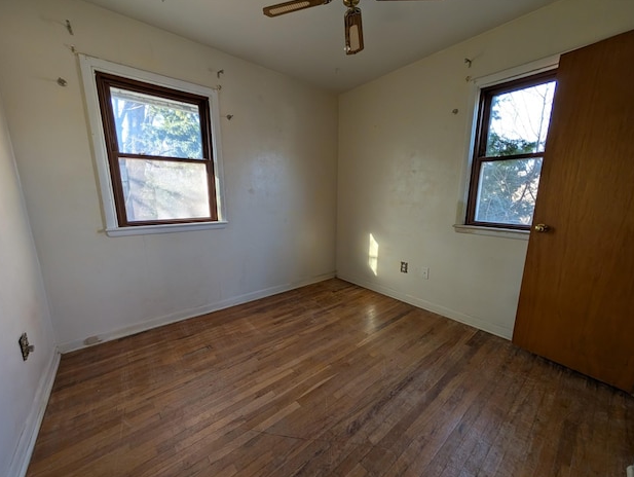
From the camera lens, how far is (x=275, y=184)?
3.00 meters

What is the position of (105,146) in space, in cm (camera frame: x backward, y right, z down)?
(-195, -165, -71)

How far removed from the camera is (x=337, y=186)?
3.62 metres

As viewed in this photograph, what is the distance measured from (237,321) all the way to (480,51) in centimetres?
324

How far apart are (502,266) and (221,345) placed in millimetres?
2486

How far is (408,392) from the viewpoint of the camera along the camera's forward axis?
1.62 m

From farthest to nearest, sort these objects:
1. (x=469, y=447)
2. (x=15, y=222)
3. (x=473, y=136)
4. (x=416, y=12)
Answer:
1. (x=473, y=136)
2. (x=416, y=12)
3. (x=15, y=222)
4. (x=469, y=447)

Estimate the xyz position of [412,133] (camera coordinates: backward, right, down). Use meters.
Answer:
(-2.66, 1.00, -1.10)

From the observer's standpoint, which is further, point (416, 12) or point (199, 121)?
point (199, 121)

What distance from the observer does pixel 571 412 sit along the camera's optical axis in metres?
1.47

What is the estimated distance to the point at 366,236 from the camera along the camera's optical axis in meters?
3.32

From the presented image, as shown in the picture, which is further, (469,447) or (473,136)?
(473,136)

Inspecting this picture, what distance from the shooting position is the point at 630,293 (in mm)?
1544

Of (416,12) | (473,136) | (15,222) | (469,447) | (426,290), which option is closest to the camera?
(469,447)

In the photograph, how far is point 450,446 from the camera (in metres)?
1.27

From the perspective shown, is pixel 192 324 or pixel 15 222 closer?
pixel 15 222

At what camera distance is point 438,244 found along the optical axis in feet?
8.51

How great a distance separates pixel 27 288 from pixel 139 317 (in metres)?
0.83

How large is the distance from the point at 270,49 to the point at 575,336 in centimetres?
337

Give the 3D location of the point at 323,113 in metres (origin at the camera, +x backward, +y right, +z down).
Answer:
(-3.30, 0.08, -1.63)

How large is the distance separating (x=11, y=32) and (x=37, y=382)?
220 cm

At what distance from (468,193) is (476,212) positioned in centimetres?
19

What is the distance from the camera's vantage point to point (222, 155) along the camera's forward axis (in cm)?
253
